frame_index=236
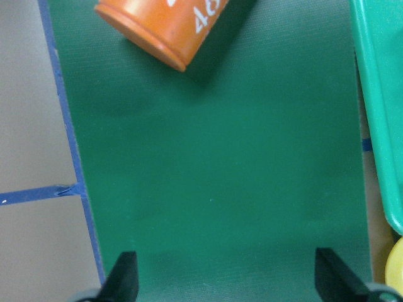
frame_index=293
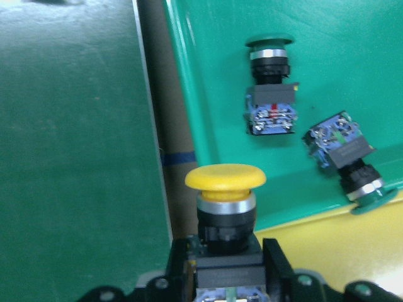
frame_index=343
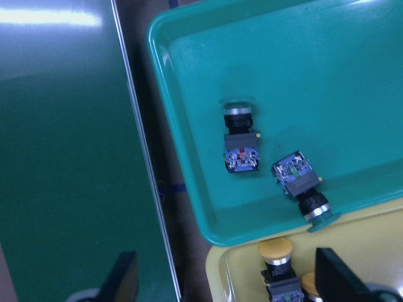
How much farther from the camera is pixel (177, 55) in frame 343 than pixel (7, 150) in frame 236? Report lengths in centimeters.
9.4
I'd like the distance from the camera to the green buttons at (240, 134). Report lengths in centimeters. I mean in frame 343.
30.0
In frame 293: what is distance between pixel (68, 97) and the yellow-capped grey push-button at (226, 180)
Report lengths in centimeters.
10.7
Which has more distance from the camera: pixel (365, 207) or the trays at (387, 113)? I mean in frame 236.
trays at (387, 113)
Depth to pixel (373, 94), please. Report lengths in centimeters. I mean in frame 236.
18.7
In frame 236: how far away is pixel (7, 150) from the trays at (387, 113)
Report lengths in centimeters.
28.6
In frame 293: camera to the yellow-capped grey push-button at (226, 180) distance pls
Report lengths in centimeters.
14.0
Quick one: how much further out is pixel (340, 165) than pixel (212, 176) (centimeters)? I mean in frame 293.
8.3
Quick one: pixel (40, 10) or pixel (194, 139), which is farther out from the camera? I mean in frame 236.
pixel (40, 10)
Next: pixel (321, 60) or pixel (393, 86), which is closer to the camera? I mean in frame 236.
pixel (321, 60)
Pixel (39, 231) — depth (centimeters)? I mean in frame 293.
18.0
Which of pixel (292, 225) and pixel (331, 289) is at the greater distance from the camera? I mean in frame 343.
pixel (292, 225)
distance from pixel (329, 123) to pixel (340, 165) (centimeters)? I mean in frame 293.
3.5
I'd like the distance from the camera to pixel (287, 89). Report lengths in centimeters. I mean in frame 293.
22.7
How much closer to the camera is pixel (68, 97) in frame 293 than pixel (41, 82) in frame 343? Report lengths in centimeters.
8.3
